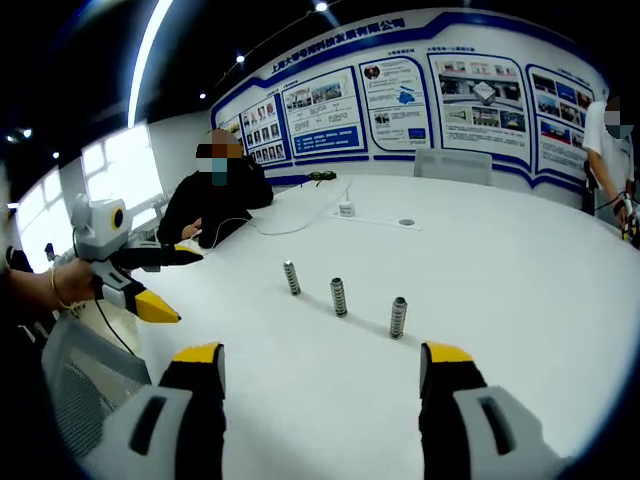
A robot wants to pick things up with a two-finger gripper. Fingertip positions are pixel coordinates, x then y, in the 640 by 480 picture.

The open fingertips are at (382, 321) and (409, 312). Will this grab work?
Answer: Yes

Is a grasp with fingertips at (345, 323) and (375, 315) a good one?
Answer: No

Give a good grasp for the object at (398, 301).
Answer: [[380, 321], [415, 318]]

